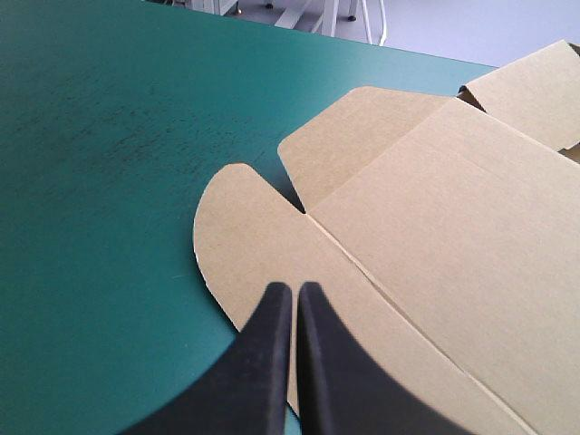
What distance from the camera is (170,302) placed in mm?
345

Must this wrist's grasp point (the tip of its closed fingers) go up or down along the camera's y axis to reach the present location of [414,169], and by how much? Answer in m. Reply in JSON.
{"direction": "up", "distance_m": 0.056}

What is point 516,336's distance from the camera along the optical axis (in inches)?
11.63

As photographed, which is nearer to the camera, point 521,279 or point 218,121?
point 521,279

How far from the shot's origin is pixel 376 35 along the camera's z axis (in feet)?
8.147

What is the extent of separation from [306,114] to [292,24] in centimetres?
199.7

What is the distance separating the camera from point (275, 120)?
1.792 feet

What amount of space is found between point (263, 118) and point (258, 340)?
477mm

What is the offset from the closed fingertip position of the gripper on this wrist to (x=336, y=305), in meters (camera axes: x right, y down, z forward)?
(0.034, 0.049, 0.211)

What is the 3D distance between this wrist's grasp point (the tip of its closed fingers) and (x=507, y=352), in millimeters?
230

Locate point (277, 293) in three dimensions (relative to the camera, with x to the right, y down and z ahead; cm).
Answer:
(-0.3, 2.4, 11.1)

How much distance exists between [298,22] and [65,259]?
2.325 m

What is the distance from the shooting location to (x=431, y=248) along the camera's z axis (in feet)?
1.126

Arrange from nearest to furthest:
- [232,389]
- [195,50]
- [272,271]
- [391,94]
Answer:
1. [232,389]
2. [272,271]
3. [391,94]
4. [195,50]

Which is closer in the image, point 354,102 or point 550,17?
point 354,102

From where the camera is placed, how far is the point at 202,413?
0.064m

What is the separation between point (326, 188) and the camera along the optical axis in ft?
1.294

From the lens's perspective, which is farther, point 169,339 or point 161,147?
point 161,147

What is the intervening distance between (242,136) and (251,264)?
19.2 centimetres

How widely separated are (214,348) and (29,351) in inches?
4.92

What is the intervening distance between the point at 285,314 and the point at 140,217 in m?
0.338

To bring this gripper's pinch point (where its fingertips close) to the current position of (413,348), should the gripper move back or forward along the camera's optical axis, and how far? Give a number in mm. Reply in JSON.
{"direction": "forward", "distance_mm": 187}

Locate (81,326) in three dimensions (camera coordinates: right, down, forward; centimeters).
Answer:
(-15.0, 9.4, 32.6)

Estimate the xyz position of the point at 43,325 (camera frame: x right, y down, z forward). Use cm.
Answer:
(-17.6, 9.3, 32.4)

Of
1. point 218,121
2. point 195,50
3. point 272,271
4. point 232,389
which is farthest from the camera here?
point 195,50

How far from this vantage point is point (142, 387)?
0.296 metres

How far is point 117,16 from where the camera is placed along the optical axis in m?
0.742
